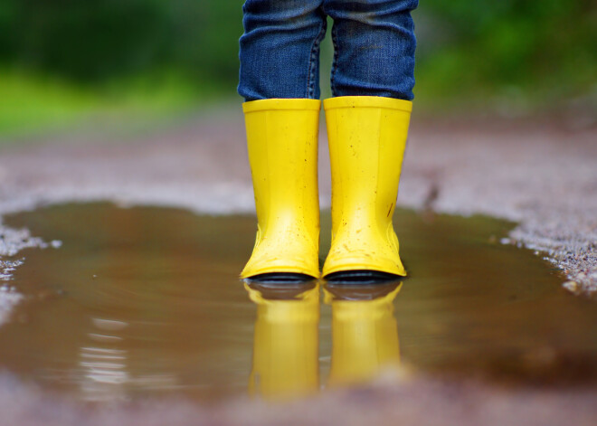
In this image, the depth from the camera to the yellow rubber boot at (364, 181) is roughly 44.4 in.
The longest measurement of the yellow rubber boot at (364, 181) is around 7.9 in.
